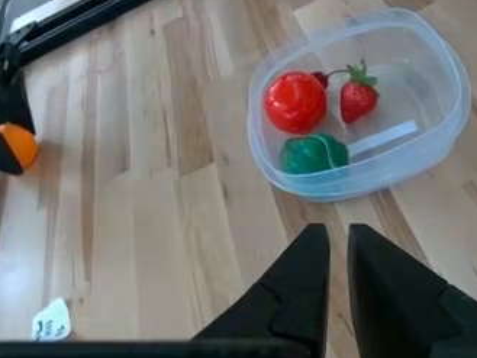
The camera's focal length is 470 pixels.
If the screen darkens row by row starting at the bottom, which of the red tomato seen at (296, 97) or the green pepper seen at (313, 154) goes dark first?
=> the green pepper
The green pepper seen at (313, 154) would end up on which side, left or right, if the picture were turned through 180°?
=> left
